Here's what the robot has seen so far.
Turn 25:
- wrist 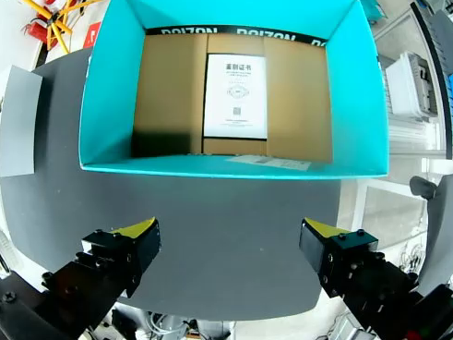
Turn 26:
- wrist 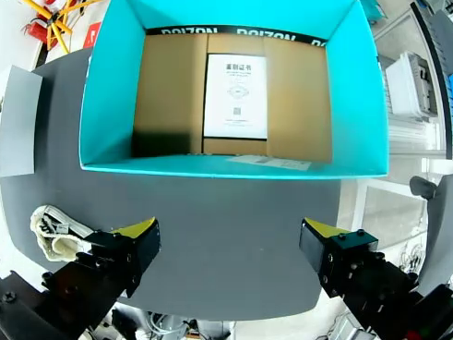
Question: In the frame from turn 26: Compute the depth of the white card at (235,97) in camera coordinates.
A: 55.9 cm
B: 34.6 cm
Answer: B: 34.6 cm

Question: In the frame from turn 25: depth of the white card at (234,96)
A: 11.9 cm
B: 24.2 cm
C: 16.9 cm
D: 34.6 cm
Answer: D: 34.6 cm

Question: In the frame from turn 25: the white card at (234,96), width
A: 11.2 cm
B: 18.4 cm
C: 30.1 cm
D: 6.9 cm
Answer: A: 11.2 cm

